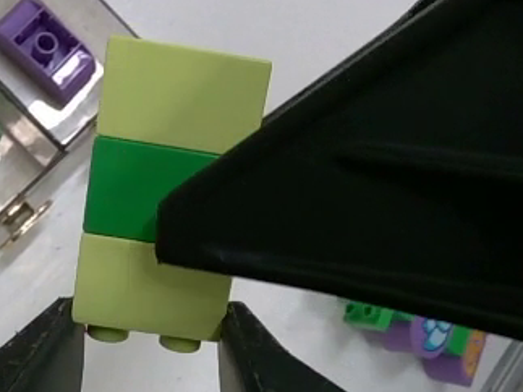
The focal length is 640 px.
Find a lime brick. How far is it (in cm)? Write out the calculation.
Location: (170, 94)
Edge pixels: (104, 84), (262, 111)
Span in the image = sqrt((262 - 104)^2 + (111 - 84)^2) = 160 px
Actual span: about 3.1 cm
Distance from the camera = focal length * actual span / span in the image = 640 * 3.1 / 160 = 12.4 cm
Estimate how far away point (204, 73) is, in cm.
12.1
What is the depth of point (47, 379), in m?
0.105
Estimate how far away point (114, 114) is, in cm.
12.2
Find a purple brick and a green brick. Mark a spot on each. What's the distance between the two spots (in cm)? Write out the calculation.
Purple brick: at (29, 33), depth: about 38.5 cm
Green brick: at (133, 175), depth: about 12.5 cm
Difference across the image: about 14.0 cm
Depth difference = 38.5 - 12.5 = 26.0 cm
Straight-line distance = sqrt(difference across the image^2 + depth difference^2) = sqrt(14.0^2 + 26.0^2) = 29.5 cm
